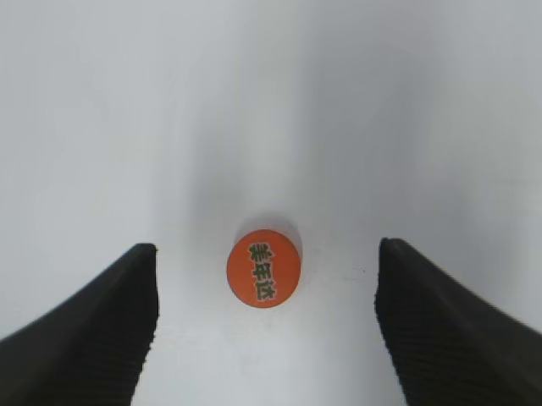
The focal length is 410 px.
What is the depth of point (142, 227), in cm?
16.0
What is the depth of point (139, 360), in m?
0.11
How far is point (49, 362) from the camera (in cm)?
6.6
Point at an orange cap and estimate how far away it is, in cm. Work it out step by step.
Location: (264, 262)
Endpoints: (263, 229), (263, 307)
Size in pixels = 307 - 229 = 78 px
True size ≈ 2.6 cm
Distance from the camera = focal length · true size / size in pixels = 410 · 2.6 / 78 = 13.7 cm
